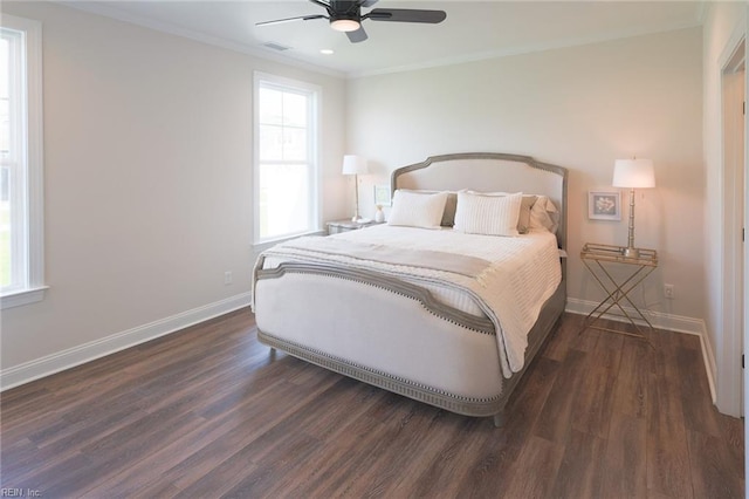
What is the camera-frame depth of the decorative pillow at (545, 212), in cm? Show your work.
Edges: (543, 195), (543, 231)
True size across the line of sight ≈ 33.4 cm
Apparent size = 231 - 195 = 36 px
Focal length ≈ 430 px
Depth = focal length · true size / apparent size = 430 · 33.4 / 36 = 398.9 cm
